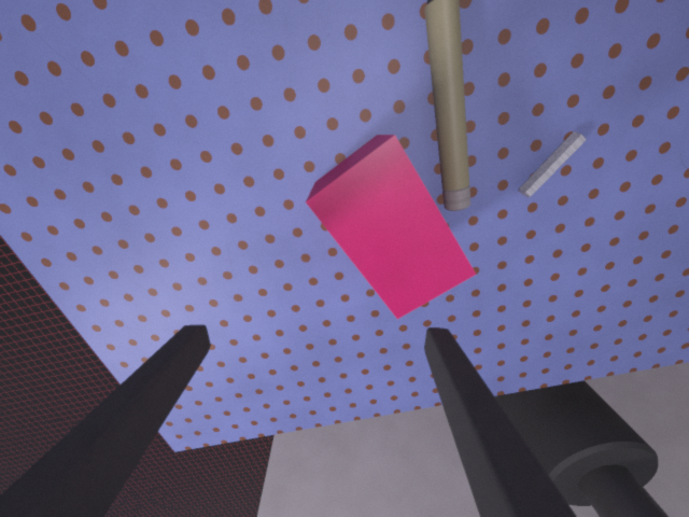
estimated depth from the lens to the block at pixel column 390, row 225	10.5 centimeters
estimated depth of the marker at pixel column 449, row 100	11.7 centimeters
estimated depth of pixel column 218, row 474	147.6 centimeters
